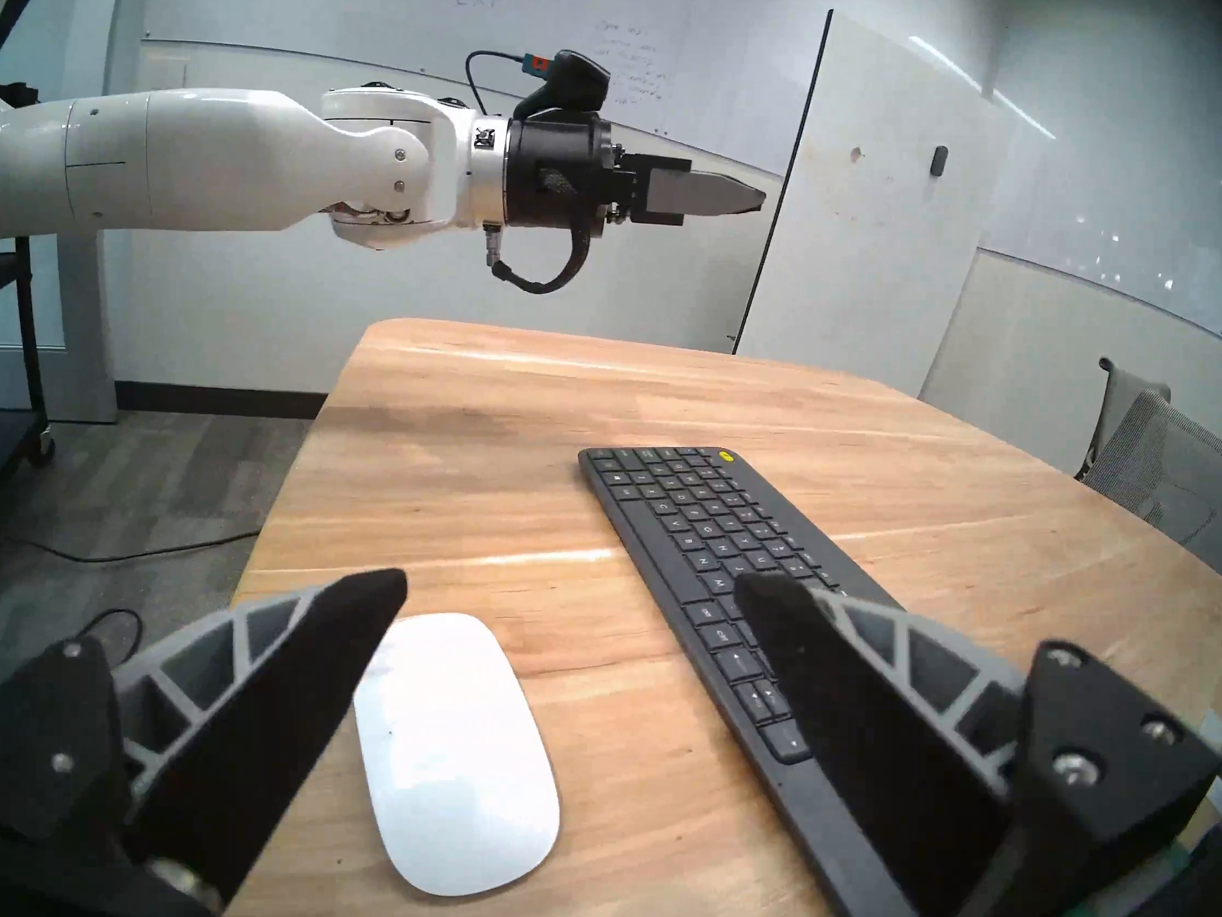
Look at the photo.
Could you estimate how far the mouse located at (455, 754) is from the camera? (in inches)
6.4 in

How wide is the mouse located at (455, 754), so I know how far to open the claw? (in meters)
0.058 m

